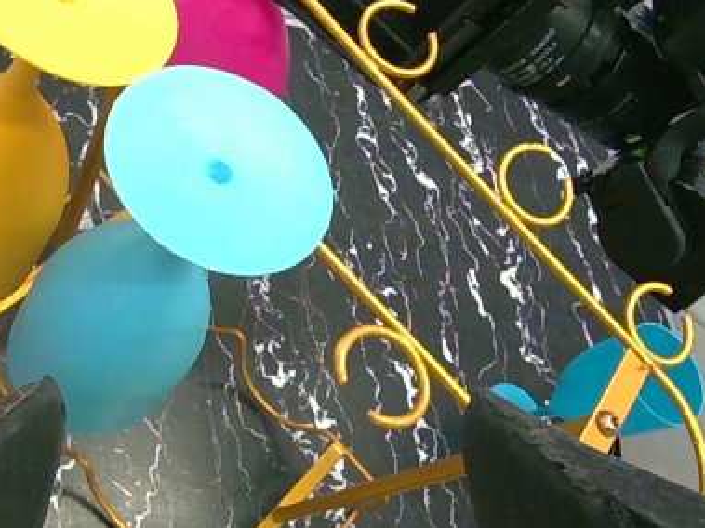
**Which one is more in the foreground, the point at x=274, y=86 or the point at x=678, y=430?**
the point at x=274, y=86

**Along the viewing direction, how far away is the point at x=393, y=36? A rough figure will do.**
about 33cm

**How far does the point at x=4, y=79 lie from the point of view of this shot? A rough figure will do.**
about 26cm

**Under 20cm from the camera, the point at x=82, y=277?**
no

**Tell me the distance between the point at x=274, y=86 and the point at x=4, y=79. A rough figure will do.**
about 13cm

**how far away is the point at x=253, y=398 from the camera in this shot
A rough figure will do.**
about 57cm

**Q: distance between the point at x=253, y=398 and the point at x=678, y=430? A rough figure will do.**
about 39cm

